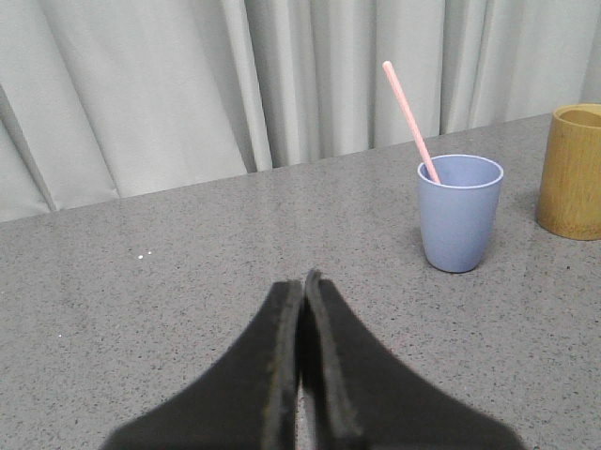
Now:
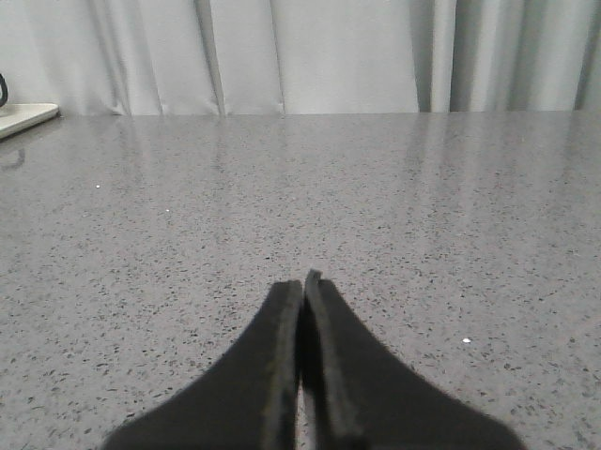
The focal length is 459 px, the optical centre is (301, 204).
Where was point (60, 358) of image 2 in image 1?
out of view
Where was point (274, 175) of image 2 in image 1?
[124, 299]
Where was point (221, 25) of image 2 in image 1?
[32, 132]
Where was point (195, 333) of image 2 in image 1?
out of view
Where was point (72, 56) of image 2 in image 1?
out of view
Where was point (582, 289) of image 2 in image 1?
hidden
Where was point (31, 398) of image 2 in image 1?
out of view
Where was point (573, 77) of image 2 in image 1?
[363, 125]
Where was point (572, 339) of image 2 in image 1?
hidden
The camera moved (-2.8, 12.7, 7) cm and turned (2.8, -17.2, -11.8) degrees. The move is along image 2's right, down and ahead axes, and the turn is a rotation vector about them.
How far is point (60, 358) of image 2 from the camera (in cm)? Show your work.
Match in image 1: out of view, so can't triangulate
Depth: about 22.4 cm
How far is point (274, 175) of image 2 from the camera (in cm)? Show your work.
Match in image 1: (124, 299)
Lens distortion: small
With the camera's turn undone = (124, 299) rotated by (-2.8, 17.2, 11.8) degrees = (251, 293)
Disparity in y = 293 - 175 = 118 px
Pixels from centre = 293 - 204 = 89 px
Depth = (focal length * move down - pixels from centre * move ahead) / disparity = (459 * 12.7 - 89 * 7) / 118 = (5829.3 - 623) / 118 = 5206.3 / 118 = 44.1 cm
